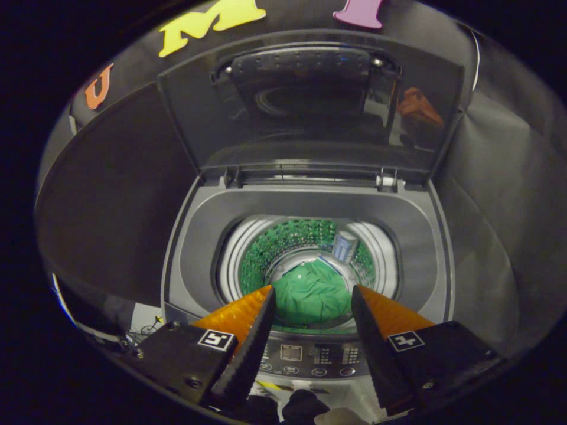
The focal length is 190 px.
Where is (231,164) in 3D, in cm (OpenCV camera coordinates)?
(-7.1, -7.3, 24.8)

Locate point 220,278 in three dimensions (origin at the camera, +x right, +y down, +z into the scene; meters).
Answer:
(-0.095, 0.107, 0.254)

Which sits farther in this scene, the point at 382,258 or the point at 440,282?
the point at 382,258

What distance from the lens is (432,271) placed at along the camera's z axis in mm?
154

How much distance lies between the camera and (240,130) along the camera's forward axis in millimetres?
207

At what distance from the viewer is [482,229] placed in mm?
284

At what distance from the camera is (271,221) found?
274 mm

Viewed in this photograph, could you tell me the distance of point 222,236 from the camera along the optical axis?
277mm

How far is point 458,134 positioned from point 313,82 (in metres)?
0.578

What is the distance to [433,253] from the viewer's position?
0.160 meters

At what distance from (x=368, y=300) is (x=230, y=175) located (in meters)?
0.227

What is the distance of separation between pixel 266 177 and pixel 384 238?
0.190 m

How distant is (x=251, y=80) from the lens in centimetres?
14.9

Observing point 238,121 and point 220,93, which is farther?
point 238,121

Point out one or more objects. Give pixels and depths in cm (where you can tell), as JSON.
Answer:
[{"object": "top-loading washing machine", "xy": [313, 206], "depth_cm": 24.7}, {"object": "green garment", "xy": [313, 296]}]

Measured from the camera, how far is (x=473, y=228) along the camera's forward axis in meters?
0.318

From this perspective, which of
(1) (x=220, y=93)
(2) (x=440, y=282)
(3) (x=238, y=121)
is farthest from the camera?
(3) (x=238, y=121)

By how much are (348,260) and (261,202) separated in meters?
0.157
